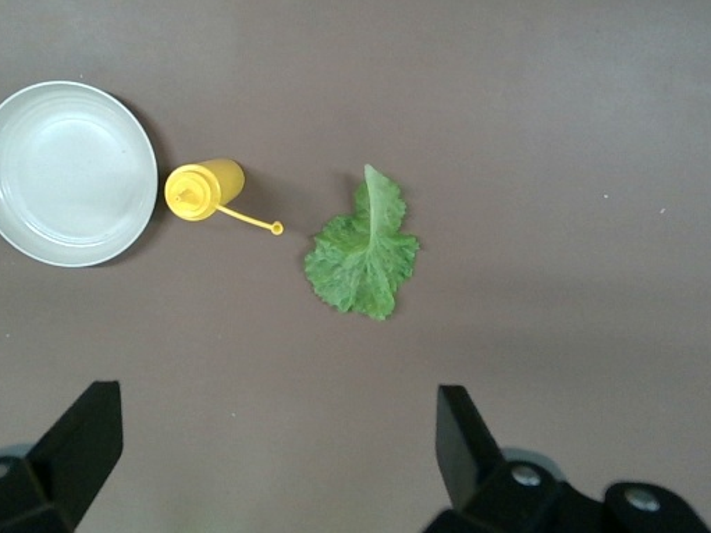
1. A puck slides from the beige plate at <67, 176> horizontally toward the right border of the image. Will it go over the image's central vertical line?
yes
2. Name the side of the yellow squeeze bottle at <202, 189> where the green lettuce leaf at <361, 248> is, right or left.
right
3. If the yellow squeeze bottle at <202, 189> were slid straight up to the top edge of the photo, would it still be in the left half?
yes
